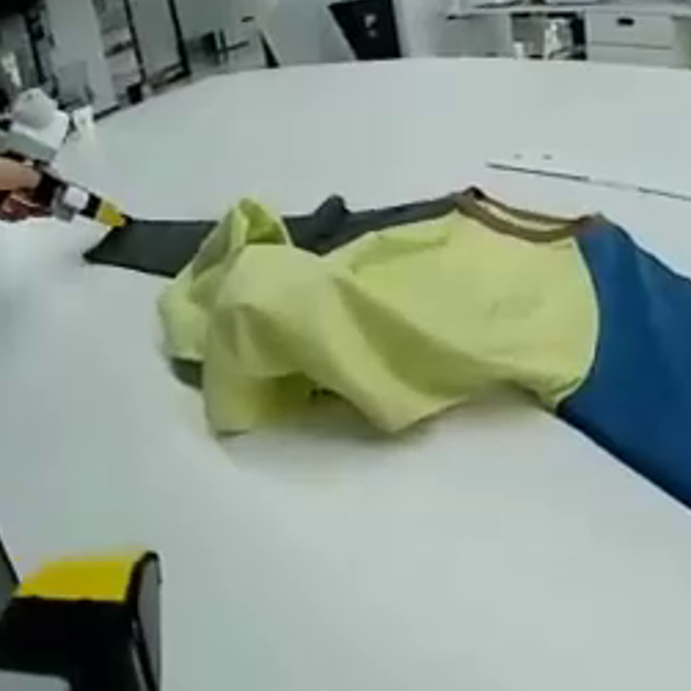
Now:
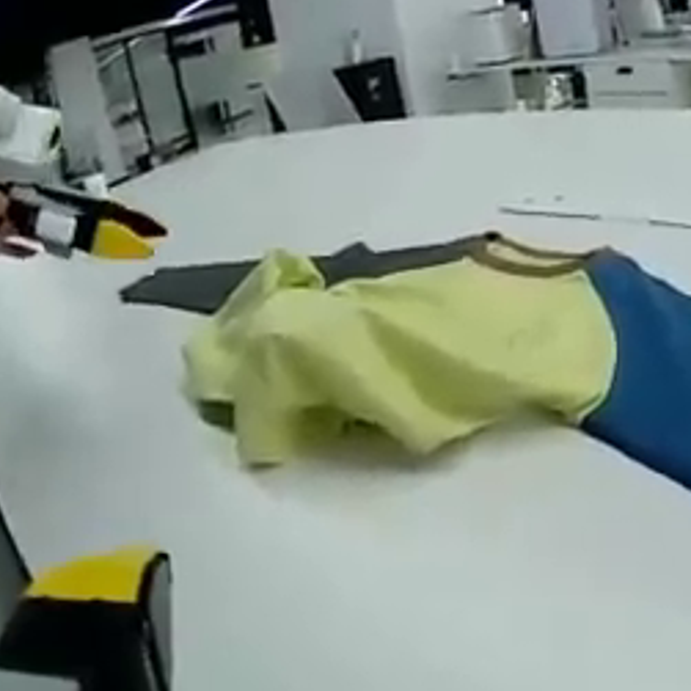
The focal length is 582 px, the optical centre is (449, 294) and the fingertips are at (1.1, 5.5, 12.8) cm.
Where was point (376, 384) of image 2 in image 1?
[349, 361]
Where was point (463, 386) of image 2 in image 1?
[438, 364]
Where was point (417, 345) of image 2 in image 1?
[392, 319]
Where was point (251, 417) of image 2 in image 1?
[219, 384]
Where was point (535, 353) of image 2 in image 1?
[516, 327]
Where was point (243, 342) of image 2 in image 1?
[214, 305]
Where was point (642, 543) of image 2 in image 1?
[610, 542]
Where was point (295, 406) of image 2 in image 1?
[264, 375]
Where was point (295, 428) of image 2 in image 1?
[263, 395]
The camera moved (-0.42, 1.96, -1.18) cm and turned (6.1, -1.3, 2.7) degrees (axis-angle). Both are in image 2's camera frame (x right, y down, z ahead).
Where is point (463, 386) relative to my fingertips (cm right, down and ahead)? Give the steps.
Match in image 1: (438, 364)
Lens distortion: small
Corrected for the turn = (438, 364) rotated by (-6.1, 1.3, -2.7) degrees = (456, 428)
Disparity in y = 428 - 386 = 42 px
Pixels from centre = 428 - 294 = 134 px
Depth = (focal length * move down - pixels from centre * move ahead) / disparity = (582 * 1.96 - 134 * (-1.18)) / 42 = (1140.72 - (-158.12)) / 42 = 1298.84 / 42 = 30.9 cm
Right of the camera = (x - centre x) * depth / focal length = (463 - 449) * 30.9 / 582 = 0.7 cm
Down from the camera = (y - centre y) * depth / focal length = (386 - 294) * 30.9 / 582 = 4.9 cm
From the fingertips = (right, down, depth) - fingertips = (0.7, 4.9, 30.9) - (1.1, 5.5, 12.8) = (-0.4, -0.6, 18.1) cm
Is that point where the fingertips would close? no
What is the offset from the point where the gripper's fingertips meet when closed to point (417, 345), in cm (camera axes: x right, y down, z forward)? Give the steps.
Match in image 1: (392, 319)
Lens distortion: small
Corrected for the turn = (392, 319) rotated by (-6.1, 1.3, -2.7) degrees = (408, 384)
Disparity in y = 384 - 345 = 39 px
Pixels from centre = 384 - 294 = 90 px
Depth = (focal length * move down - pixels from centre * move ahead) / disparity = (582 * 1.96 - 90 * (-1.18)) / 39 = (1140.72 - (-106.2)) / 39 = 1246.92 / 39 = 32.0 cm
Right of the camera = (x - centre x) * depth / focal length = (417 - 449) * 32.0 / 582 = -1.8 cm
Down from the camera = (y - centre y) * depth / focal length = (345 - 294) * 32.0 / 582 = 2.8 cm
From the fingertips = (right, down, depth) - fingertips = (-1.8, 2.8, 32.0) - (1.1, 5.5, 12.8) = (-2.9, -2.7, 19.2) cm
Is that point where the fingertips would close? no
